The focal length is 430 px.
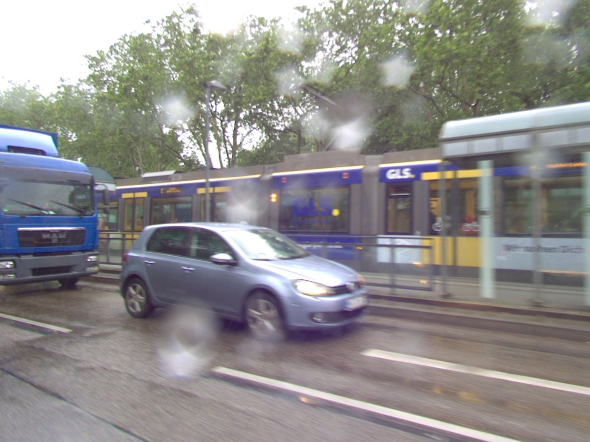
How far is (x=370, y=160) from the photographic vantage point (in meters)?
11.0

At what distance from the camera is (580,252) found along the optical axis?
26.3ft

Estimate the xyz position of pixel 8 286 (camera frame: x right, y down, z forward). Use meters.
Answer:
(-5.72, 1.26, 8.89)

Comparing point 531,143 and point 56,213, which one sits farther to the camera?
point 56,213

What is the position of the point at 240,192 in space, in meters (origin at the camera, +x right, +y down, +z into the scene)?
(-1.64, -0.86, 13.18)

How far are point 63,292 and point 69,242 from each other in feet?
3.46

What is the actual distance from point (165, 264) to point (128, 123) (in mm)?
31192

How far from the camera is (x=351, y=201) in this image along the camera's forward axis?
10966mm

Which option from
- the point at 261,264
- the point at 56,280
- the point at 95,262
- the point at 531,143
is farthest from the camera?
the point at 95,262

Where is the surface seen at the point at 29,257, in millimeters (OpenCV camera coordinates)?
(-5453, 725, 9105)

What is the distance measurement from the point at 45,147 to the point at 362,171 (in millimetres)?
7797

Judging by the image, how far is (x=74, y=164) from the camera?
10164 millimetres

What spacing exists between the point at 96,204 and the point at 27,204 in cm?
143

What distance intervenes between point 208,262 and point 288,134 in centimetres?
2739

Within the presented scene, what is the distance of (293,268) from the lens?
5397mm

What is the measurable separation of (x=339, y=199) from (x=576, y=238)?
534cm

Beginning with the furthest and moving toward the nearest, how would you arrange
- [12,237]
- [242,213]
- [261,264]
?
[242,213] > [12,237] > [261,264]

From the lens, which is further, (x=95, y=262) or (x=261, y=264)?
(x=95, y=262)

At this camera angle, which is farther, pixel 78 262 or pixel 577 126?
pixel 78 262

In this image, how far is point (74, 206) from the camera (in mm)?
9771

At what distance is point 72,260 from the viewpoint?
9.72 m

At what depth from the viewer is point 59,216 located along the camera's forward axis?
9611mm

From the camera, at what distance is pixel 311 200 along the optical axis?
1169cm
